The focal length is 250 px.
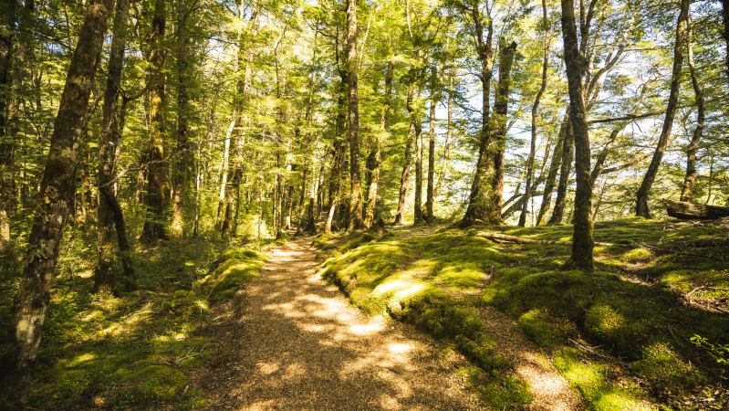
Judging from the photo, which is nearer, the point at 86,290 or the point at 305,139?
the point at 86,290

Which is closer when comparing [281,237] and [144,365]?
[144,365]

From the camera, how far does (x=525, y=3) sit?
10898mm

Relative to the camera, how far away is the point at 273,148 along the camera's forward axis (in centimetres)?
1401

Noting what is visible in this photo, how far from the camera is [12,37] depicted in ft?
25.8

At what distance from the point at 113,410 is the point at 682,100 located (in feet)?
76.0

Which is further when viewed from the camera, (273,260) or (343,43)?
(343,43)

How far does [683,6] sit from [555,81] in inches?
519

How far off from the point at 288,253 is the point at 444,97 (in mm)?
11162

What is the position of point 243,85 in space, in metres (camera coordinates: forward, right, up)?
(16.48, -8.08, 7.99)

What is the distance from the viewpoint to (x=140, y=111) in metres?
18.8

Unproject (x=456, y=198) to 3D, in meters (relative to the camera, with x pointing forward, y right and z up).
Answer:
(27.36, 10.18, 0.76)

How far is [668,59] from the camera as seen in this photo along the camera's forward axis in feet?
47.3

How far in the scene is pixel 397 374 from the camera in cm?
429

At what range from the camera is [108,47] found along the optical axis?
6.78m

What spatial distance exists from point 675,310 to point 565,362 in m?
1.83

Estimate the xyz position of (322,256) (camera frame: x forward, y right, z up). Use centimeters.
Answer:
(1172, -199, -240)

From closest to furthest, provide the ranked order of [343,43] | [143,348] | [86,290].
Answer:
[143,348]
[86,290]
[343,43]

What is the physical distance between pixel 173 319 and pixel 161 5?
9.68 meters

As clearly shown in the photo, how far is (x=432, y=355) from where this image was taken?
4.61m

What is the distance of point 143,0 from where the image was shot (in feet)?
23.7

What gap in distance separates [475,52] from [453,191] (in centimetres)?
1369

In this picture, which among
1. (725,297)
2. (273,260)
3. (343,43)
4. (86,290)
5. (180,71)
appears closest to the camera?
(725,297)
